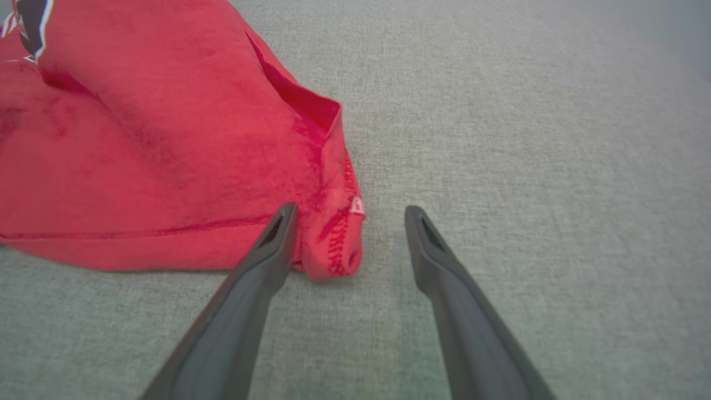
Q: please estimate depth for the spot at pixel x=416, y=249
Report lengths in centimetres.
A: ~8.7 cm.
Q: What depth would a depth sensor at the camera report for the spot at pixel x=402, y=230, in centimetres?
A: ~11.2 cm.
Q: Camera distance of the spot at pixel x=517, y=50, in centimetres?
A: ~19.7 cm.
Q: In the actual world, the spot at pixel x=611, y=312 is how far from the spot at pixel x=632, y=338, in centimetres?
A: ~1.1 cm.
